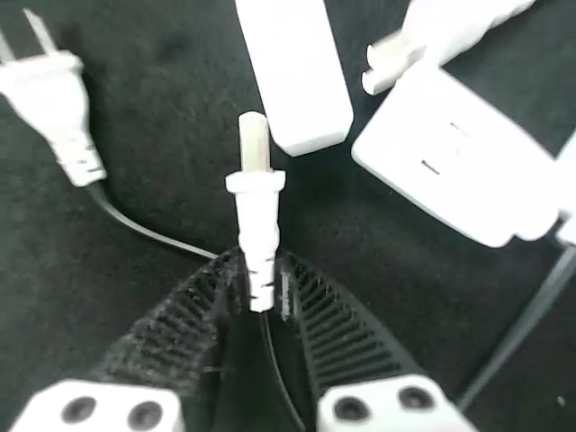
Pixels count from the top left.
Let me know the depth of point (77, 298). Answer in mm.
Close to 142mm.
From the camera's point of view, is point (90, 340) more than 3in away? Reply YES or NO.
YES
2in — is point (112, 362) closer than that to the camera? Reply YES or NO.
NO
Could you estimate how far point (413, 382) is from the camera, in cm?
I'd estimate 7.7cm.
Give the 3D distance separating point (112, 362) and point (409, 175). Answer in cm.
About 8.5cm, straight-line.
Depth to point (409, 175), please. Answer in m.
0.111m or so.
